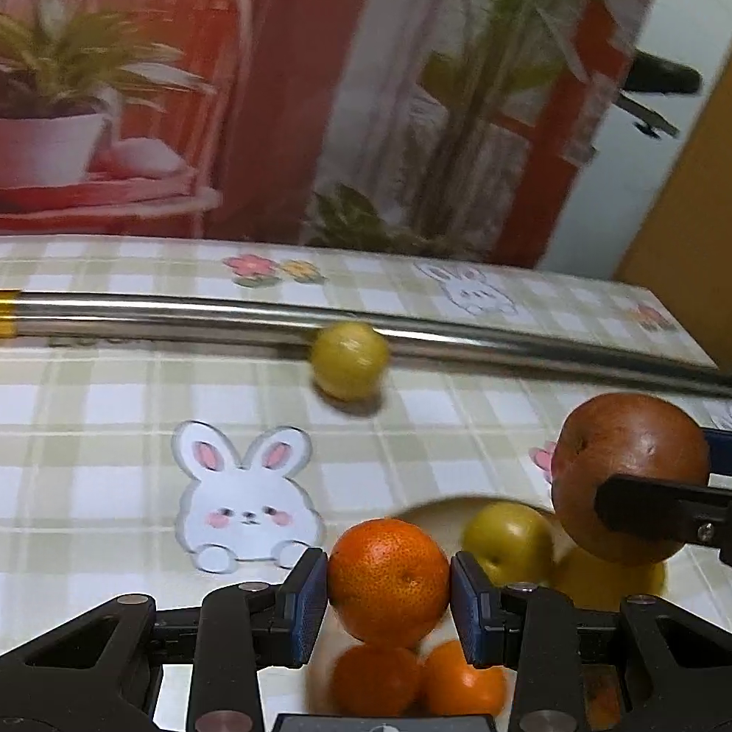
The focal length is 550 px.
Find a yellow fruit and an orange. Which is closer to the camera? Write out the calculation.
Yellow fruit: at (349, 361), depth ~ 32.0 cm
Orange: at (389, 579), depth ~ 14.3 cm
Depths: 14.3 < 32.0
Closer: orange
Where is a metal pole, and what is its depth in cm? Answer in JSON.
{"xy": [175, 315], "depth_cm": 32.1}
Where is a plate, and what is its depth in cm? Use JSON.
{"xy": [432, 512], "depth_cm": 26.7}
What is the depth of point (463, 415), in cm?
36.8
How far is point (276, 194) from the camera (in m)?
0.62
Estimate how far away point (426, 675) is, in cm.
19.6
